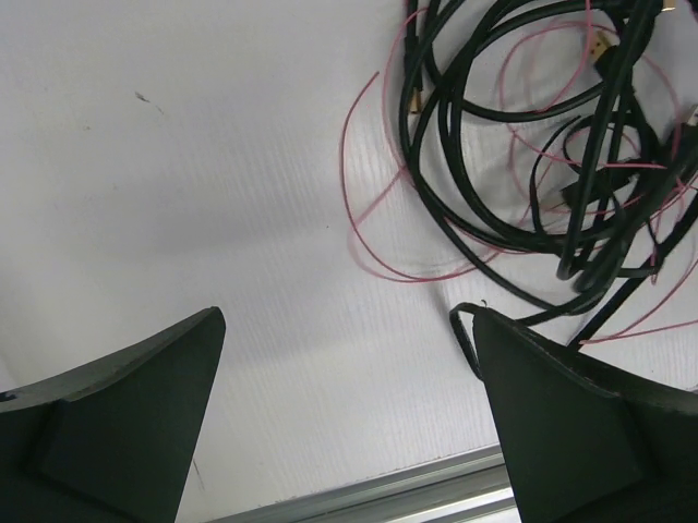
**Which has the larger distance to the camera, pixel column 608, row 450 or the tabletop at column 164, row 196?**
The tabletop at column 164, row 196.

